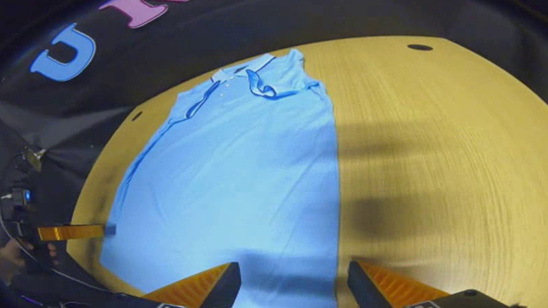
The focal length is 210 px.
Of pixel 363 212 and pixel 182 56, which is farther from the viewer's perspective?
pixel 182 56

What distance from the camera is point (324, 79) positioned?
12.39 inches

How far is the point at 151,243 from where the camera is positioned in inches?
8.62

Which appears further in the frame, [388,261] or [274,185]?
[274,185]

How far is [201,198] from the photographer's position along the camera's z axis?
0.773 ft

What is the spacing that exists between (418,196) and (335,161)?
0.093 m

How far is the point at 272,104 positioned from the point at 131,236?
1.067 ft

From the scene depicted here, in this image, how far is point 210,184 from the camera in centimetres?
24.4

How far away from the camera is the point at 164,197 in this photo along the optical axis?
0.866ft

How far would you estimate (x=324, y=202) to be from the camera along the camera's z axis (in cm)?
18.0

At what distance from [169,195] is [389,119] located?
0.310 metres

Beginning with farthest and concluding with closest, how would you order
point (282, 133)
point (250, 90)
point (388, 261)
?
point (250, 90) > point (282, 133) > point (388, 261)

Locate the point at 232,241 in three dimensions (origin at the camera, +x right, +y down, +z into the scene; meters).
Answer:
(-0.042, 0.095, 0.185)

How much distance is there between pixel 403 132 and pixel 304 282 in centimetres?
20.2

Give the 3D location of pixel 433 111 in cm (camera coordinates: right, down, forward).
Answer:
(20.0, -7.7, 20.0)

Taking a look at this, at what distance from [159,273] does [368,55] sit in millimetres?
540

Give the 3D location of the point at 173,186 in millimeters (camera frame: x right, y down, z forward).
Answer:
(-145, 47, 270)

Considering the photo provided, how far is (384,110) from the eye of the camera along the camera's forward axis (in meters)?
0.228

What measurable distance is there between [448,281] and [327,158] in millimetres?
186

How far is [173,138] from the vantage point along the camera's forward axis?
367 mm

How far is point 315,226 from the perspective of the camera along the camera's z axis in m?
0.168

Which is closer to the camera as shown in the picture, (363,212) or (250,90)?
(363,212)

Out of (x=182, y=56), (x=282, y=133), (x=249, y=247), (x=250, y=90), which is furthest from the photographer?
(x=182, y=56)
